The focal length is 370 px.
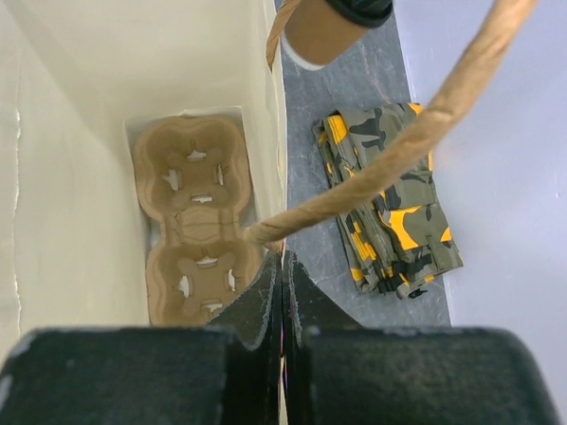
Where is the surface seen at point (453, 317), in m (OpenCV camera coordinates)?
(0.307, 0.189, 0.662)

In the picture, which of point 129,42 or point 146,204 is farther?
point 146,204

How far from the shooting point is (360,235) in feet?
1.74

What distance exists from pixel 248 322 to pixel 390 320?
53.3 cm

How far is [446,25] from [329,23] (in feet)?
1.42

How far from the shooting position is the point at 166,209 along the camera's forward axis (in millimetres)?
352

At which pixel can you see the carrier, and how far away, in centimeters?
(197, 222), 34.9 centimeters

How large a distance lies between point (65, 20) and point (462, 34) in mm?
633

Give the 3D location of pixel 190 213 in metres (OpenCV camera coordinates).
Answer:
(-0.088, 0.001, 0.349)

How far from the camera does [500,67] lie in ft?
1.93

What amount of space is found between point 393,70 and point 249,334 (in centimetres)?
71.4

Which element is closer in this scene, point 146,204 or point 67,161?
point 67,161

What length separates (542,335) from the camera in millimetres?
555

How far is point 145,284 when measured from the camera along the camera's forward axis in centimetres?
33.6

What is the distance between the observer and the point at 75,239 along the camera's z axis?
249 millimetres

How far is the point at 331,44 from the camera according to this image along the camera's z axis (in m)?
0.36

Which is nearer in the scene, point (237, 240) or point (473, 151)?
point (237, 240)

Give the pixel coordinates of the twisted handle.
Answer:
(385, 161)

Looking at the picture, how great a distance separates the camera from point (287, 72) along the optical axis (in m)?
0.53
